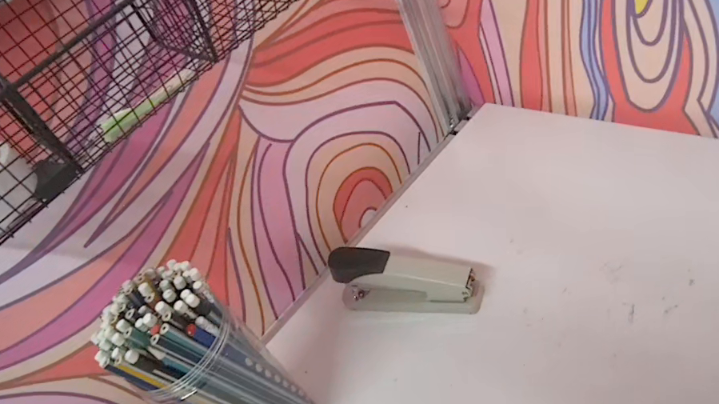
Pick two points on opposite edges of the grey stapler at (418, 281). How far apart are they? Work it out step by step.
Real size ≈ 14.6 cm
Edge pixels: (332, 277), (480, 284)
Size in pixels = √((480 − 332)² + (284 − 277)²) = 148 px
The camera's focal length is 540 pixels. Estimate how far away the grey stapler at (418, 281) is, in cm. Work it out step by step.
Depth = focal length × real size / size in pixels = 540 × 14.6 / 148 = 53.3 cm
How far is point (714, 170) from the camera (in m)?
0.503
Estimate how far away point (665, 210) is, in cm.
49.5
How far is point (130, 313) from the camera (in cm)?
35.9
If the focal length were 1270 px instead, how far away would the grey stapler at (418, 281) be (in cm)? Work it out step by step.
Depth = focal length × real size / size in pixels = 1270 × 14.6 / 148 = 125.3 cm
